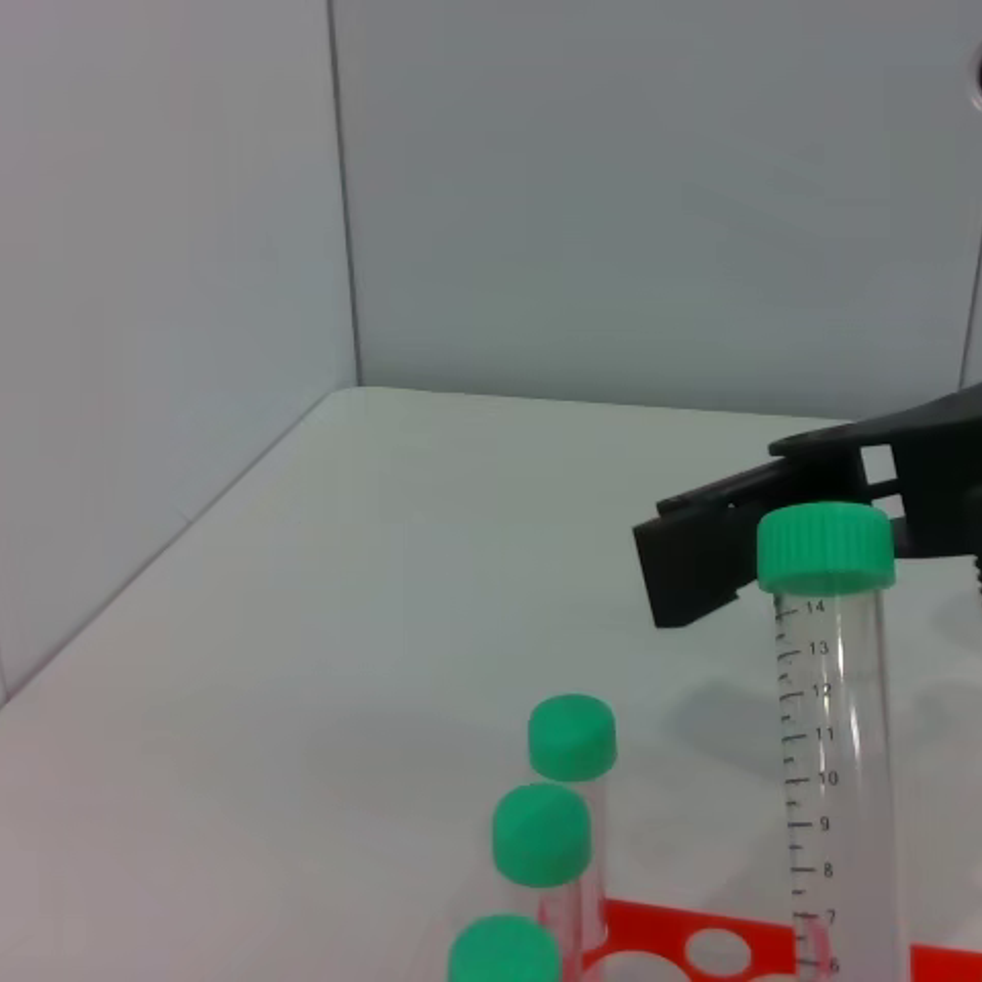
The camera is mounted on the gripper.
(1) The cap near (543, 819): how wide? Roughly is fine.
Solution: 20 mm
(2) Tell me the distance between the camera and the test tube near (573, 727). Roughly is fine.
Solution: 287 mm
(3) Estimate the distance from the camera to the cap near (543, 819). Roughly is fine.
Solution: 259 mm
